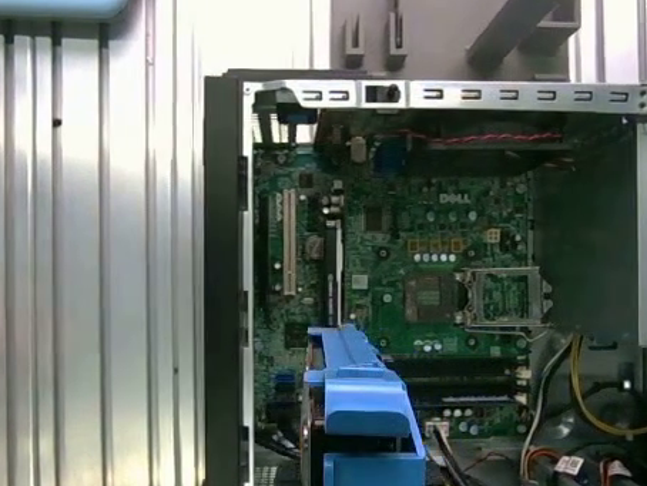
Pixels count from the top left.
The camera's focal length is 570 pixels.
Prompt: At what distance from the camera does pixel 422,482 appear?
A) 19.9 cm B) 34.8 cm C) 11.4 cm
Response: C

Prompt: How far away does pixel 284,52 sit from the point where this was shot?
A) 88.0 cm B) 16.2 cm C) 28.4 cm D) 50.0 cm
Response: D

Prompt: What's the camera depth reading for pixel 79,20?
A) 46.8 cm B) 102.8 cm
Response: A

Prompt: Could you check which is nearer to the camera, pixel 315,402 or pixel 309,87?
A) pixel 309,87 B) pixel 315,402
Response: B

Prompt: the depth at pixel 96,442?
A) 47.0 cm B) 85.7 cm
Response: A

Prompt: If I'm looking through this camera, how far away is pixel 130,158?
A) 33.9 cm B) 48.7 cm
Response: B

